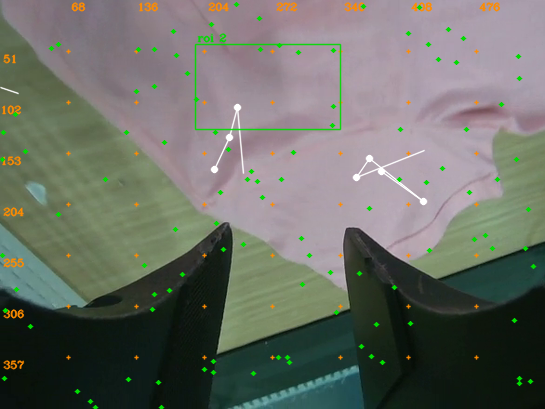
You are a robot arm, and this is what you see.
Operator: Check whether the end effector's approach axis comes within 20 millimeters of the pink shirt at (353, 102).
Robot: No
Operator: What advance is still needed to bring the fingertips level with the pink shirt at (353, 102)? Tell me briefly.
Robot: 106 millimeters ahead.
